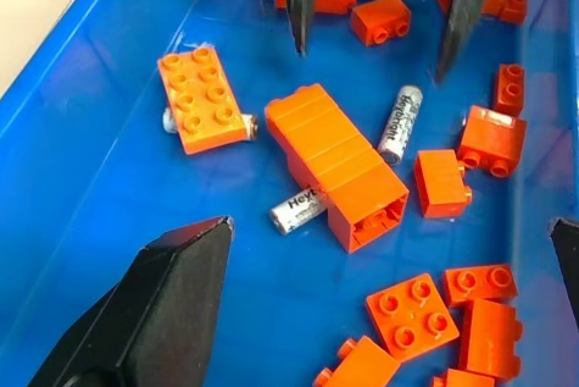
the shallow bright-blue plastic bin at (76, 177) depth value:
0.21 m
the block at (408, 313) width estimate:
0.03 m
